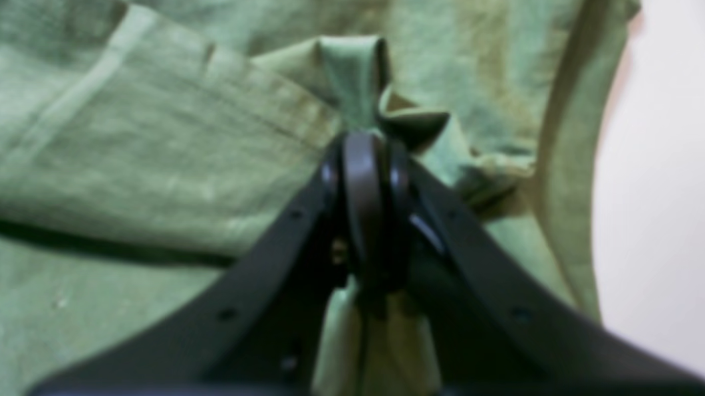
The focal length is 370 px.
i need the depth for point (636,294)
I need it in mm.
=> 99mm from the camera.
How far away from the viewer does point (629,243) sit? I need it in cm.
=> Maybe 10.2cm.
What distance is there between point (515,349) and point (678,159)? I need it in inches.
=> ~3.8in
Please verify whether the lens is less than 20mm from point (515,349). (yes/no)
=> No
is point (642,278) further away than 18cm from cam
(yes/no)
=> No
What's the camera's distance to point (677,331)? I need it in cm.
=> 9.7cm from the camera.
